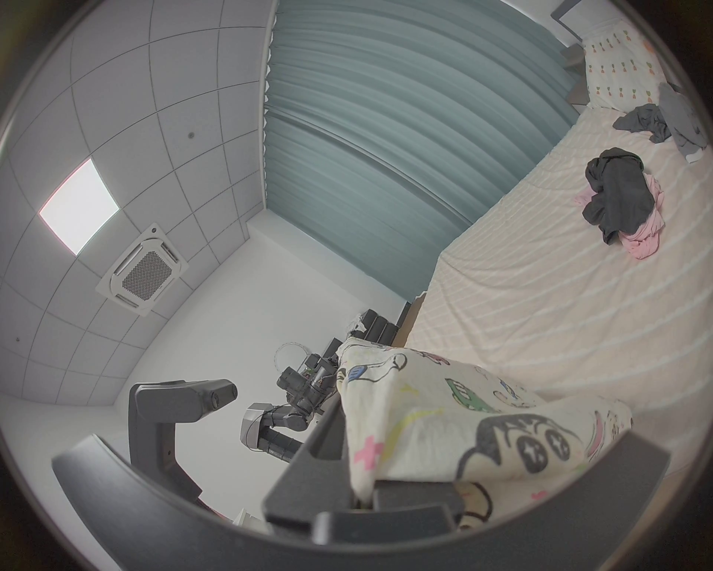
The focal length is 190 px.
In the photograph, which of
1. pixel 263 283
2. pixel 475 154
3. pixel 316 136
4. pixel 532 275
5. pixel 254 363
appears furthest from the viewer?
pixel 263 283

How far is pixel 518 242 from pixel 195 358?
360.8cm

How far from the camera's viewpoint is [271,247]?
2.98 meters

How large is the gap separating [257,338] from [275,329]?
28.8 centimetres

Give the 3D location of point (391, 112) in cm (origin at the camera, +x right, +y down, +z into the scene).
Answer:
(28.6, -140.5, 121.3)

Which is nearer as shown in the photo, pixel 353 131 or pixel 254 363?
pixel 353 131

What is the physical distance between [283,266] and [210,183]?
1.62 meters

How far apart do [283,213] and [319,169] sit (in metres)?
1.22

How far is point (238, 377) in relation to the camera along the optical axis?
7.432 ft

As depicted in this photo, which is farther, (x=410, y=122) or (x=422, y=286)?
(x=422, y=286)

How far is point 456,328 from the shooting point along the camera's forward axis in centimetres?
81.9

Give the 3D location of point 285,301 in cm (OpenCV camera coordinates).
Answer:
(-106.7, 23.0, 281.7)

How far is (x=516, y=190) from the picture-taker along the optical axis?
0.91 m

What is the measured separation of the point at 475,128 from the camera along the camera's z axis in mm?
1006

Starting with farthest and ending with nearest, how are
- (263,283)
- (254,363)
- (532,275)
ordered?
(263,283) > (254,363) > (532,275)

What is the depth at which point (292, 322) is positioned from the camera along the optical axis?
2728 millimetres

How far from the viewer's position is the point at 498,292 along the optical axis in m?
0.68

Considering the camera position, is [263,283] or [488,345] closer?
[488,345]

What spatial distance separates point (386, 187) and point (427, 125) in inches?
27.76

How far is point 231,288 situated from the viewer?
105.62 inches

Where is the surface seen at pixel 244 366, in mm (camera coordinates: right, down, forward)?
(-1554, 1125, 2343)

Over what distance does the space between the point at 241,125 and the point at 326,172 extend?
1164mm

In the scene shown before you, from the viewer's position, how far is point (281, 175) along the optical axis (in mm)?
2310
